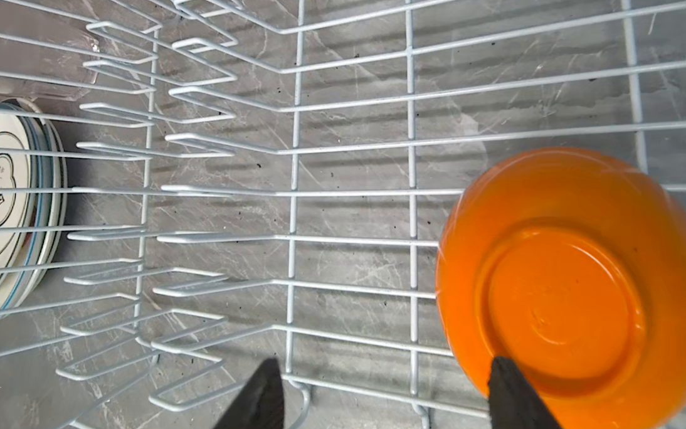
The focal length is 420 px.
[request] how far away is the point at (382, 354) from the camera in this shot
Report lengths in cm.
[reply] I'd estimate 27.2 cm.
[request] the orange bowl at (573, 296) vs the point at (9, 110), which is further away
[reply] The point at (9, 110) is deeper.
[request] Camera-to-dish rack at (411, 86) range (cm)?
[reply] Estimated at 25.7 cm.
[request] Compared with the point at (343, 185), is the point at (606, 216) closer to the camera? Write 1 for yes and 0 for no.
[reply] 1
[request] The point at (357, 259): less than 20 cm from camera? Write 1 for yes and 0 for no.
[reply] 0
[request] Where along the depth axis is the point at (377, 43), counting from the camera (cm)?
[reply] Looks like 26.9 cm.
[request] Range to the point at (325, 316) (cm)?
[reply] Approximately 29.3 cm.
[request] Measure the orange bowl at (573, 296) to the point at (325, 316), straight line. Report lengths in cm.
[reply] 17.6 cm or so.
